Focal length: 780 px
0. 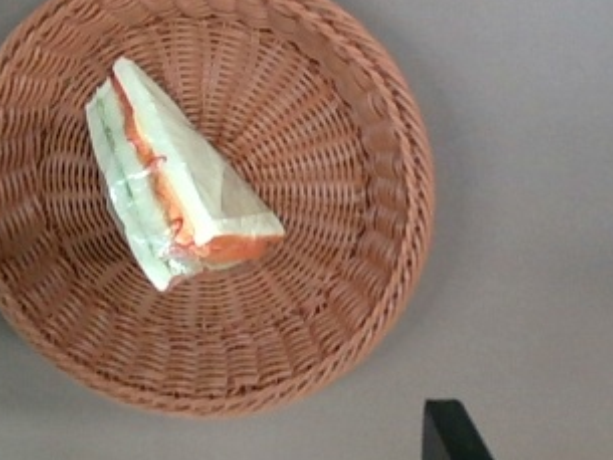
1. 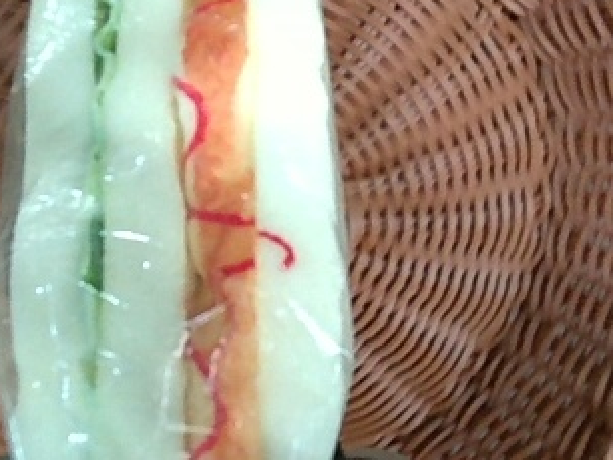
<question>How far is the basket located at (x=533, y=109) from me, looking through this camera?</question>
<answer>Maybe 248 mm.</answer>
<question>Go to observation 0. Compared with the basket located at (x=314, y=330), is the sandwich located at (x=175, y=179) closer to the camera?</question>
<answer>yes</answer>
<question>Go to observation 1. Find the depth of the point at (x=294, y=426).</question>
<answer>It's roughly 111 mm from the lens.</answer>
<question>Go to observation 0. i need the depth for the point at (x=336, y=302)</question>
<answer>That's 523 mm.</answer>
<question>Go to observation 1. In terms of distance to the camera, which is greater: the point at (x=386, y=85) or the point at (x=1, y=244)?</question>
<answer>The point at (x=386, y=85).</answer>
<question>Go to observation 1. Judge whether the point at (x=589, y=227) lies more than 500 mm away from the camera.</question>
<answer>no</answer>
